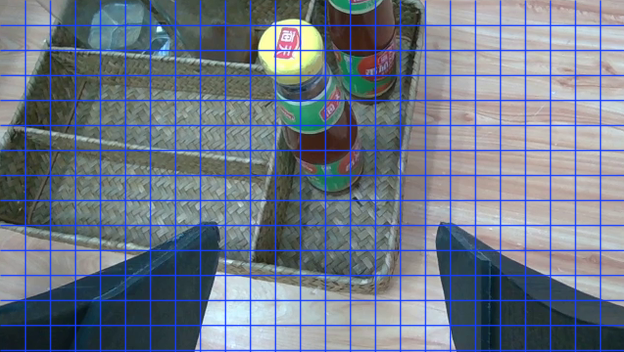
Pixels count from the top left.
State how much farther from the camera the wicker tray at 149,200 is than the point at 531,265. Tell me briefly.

Close to 8 centimeters.

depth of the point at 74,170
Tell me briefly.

About 44 centimeters from the camera.

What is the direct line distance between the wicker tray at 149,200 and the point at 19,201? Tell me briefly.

About 12 centimeters, straight-line.

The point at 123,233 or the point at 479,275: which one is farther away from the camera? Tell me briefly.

The farther one is the point at 123,233.

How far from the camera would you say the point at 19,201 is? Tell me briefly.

41 centimeters from the camera.

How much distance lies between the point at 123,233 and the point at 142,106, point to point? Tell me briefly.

They're about 13 centimeters apart.

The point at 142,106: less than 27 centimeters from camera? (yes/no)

No.

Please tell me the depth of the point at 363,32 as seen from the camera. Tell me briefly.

30 centimeters from the camera.

